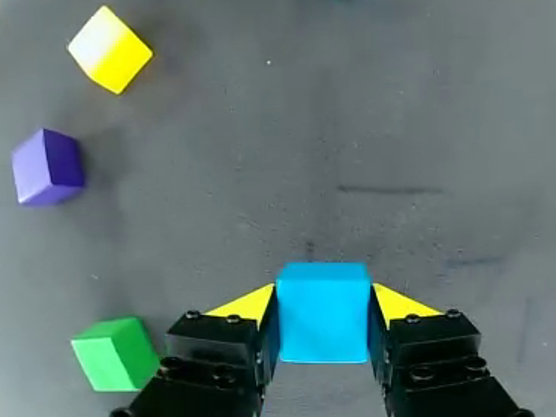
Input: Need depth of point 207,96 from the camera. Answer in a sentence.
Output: Measured from the camera, point 207,96 is 148 millimetres away.
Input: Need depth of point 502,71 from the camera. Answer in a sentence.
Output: Measured from the camera, point 502,71 is 135 millimetres away.
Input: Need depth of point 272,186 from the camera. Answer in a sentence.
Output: Measured from the camera, point 272,186 is 146 millimetres away.
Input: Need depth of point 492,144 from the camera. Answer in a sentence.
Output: Measured from the camera, point 492,144 is 137 millimetres away.
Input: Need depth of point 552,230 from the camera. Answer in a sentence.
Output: Measured from the camera, point 552,230 is 133 millimetres away.
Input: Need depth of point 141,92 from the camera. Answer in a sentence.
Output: Measured from the camera, point 141,92 is 151 millimetres away.
